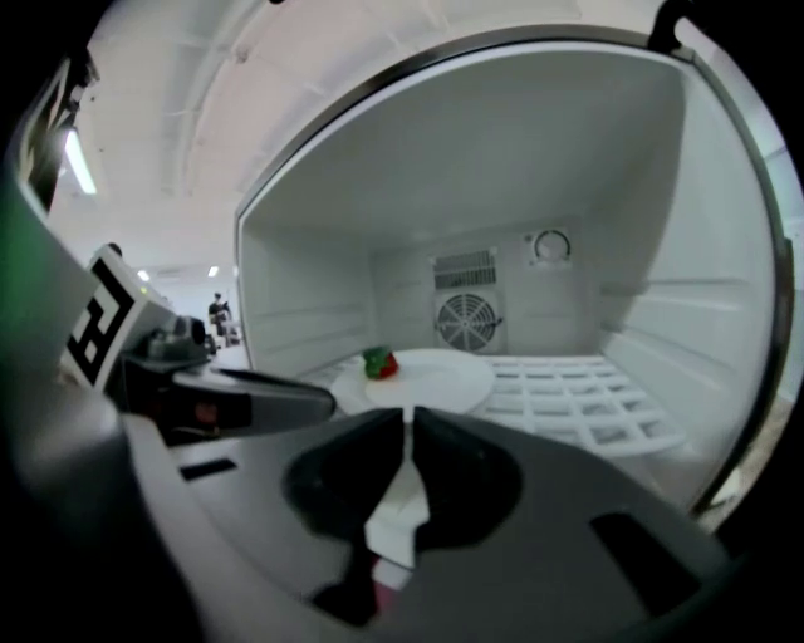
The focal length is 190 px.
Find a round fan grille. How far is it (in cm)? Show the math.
Position in the image: (467, 318)
Opposite edges: (437, 322), (496, 322)
Apparent size = 496 - 437 = 59 px
Real size ~ 8.3 cm
Depth = focal length * real size / apparent size = 190 * 8.3 / 59 = 26.7 cm
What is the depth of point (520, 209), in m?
0.174
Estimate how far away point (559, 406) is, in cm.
10.7
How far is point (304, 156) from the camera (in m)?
0.093
